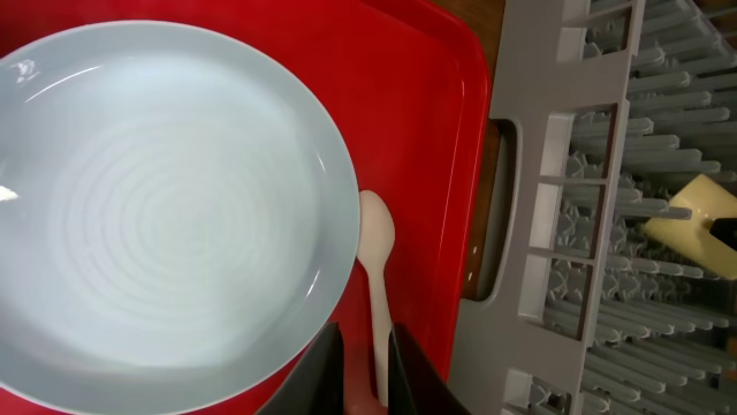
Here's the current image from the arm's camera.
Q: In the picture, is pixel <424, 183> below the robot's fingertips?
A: no
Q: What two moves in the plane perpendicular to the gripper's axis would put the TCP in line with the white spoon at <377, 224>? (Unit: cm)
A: right 0.6 cm and down 4.5 cm
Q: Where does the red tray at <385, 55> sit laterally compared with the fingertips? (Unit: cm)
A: right 1.1 cm
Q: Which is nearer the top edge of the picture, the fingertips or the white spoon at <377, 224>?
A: the white spoon at <377, 224>
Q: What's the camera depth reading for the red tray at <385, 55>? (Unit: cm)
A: 25.1 cm
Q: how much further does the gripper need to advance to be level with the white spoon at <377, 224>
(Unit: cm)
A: 14.6 cm
